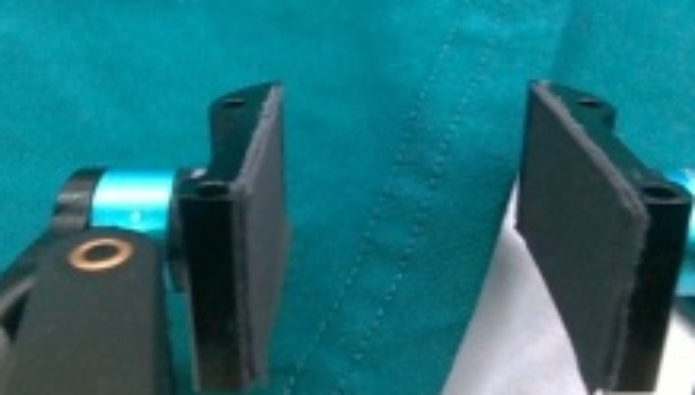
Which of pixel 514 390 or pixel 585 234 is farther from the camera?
pixel 514 390

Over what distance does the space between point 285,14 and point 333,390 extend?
0.062 m

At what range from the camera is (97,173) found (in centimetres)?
8.4

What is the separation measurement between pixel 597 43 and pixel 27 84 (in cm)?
10.0

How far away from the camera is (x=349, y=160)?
0.102 m

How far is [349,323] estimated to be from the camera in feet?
0.334

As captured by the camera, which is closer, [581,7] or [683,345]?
[683,345]

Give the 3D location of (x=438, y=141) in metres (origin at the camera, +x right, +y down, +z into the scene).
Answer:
(0.013, -0.008, 0.101)

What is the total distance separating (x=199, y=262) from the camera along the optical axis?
0.074 metres

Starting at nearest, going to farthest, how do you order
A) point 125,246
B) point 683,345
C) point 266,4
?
point 125,246, point 683,345, point 266,4

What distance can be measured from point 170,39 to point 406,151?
0.152 ft

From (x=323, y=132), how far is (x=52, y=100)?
0.044m

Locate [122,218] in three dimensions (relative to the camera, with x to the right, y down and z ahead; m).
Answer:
(-0.026, 0.002, 0.080)

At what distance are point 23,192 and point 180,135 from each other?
2.4 cm

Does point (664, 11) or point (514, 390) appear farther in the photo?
point (664, 11)

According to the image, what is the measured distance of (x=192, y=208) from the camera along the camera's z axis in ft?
0.236

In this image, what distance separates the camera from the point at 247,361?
3.08 inches

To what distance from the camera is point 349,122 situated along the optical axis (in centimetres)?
10.5

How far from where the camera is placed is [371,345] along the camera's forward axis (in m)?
0.103

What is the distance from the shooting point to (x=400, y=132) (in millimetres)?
103

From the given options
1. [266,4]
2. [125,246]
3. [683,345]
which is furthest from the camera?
[266,4]

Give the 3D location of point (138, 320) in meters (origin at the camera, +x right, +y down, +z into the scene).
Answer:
(-0.018, 0.011, 0.061)
